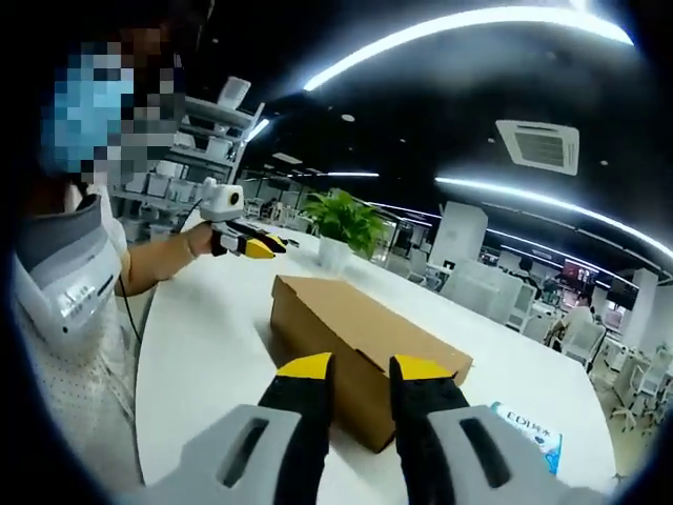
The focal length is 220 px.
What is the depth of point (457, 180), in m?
3.700
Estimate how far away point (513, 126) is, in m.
1.520
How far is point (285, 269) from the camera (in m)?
0.711
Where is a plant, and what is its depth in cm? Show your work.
Pixel: (342, 220)
Edges: (334, 239), (353, 199)
Span in pixels = sqrt((353 - 334)^2 + (239 - 199)^2) = 44 px
True span ≈ 18.5 cm
Depth = focal length * true span / span in pixels = 220 * 18.5 / 44 = 92.5 cm
